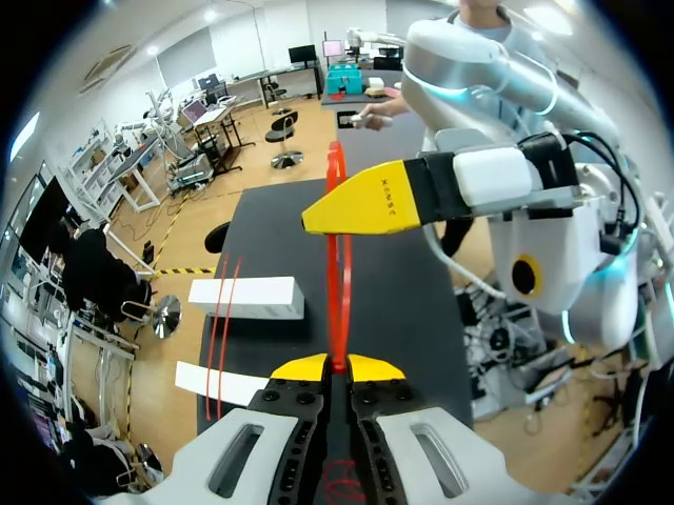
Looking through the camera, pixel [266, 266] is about 0.619 m away.
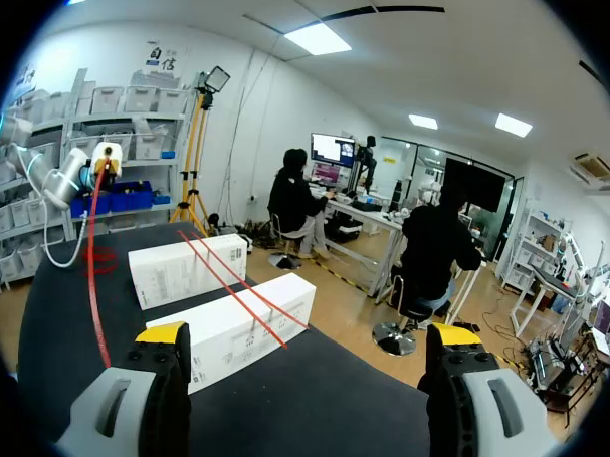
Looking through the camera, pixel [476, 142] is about 3.270 m away.
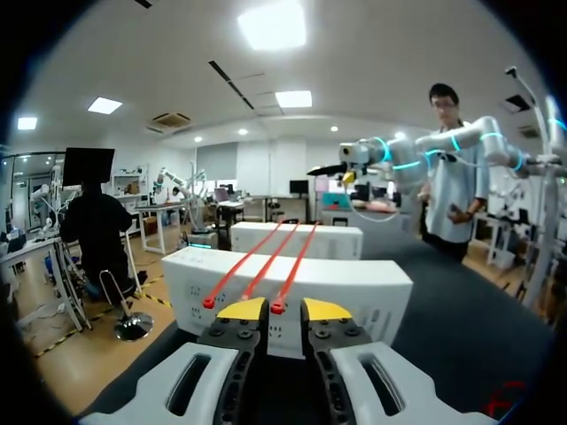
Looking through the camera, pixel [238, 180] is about 5.194 m away.
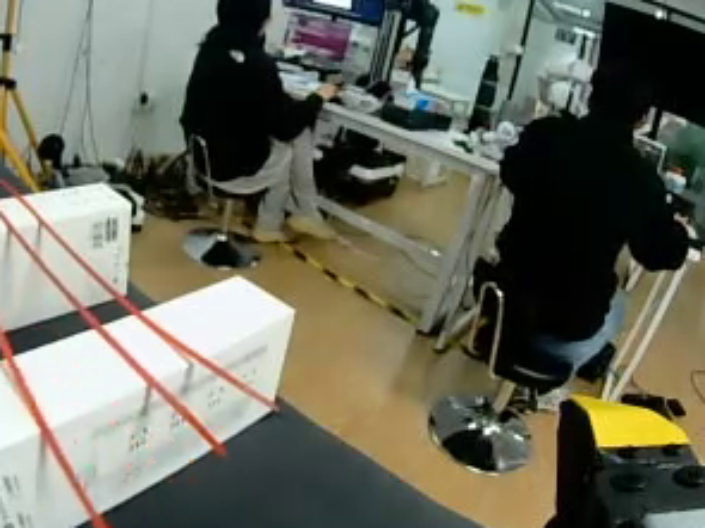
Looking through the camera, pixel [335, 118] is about 1.967 m away.
